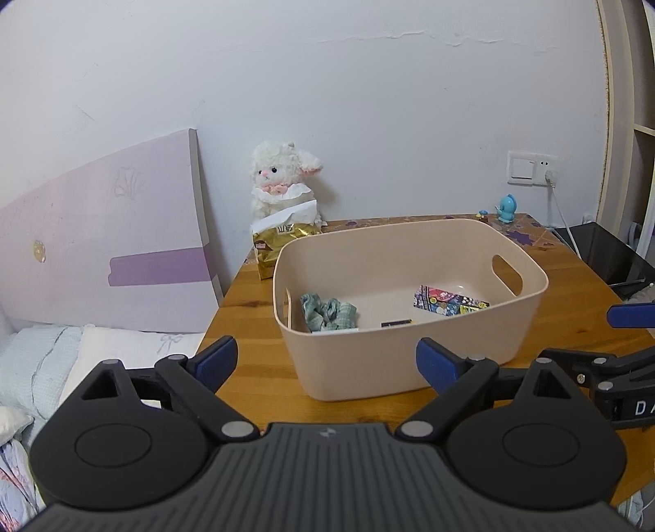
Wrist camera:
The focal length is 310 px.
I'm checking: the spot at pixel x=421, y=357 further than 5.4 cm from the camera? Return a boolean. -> True
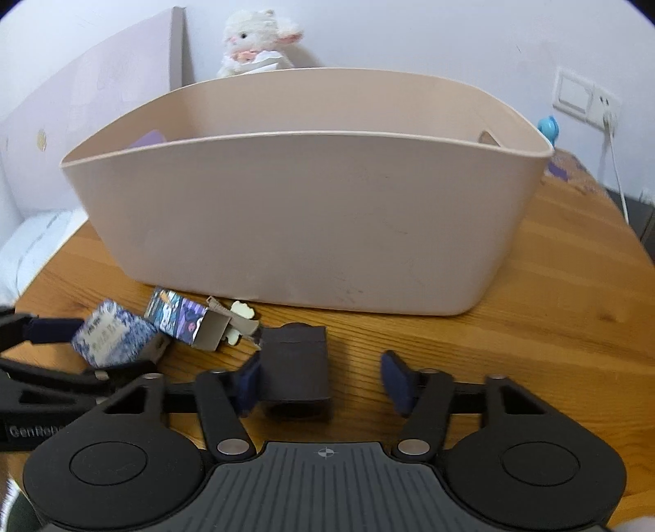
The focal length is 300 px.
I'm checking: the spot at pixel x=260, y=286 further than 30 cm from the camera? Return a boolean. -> False
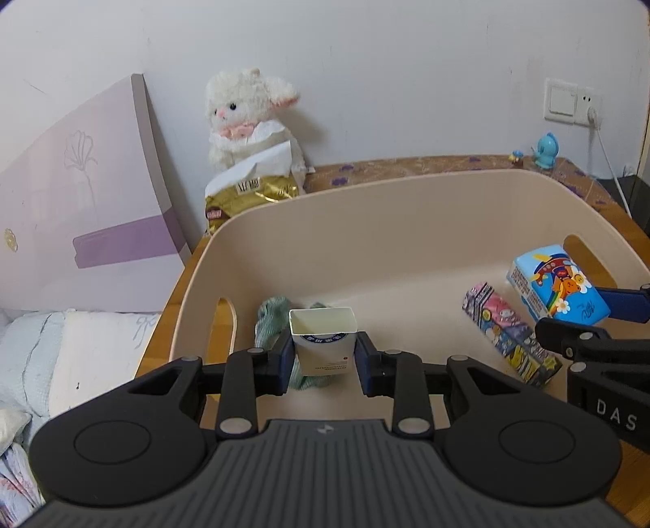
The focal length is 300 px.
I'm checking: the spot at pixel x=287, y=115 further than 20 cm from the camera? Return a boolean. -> True
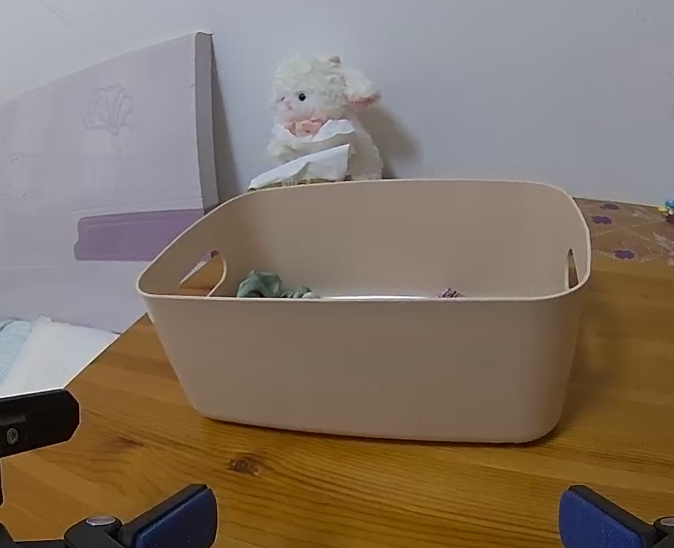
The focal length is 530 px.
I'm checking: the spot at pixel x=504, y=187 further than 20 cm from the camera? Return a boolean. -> True
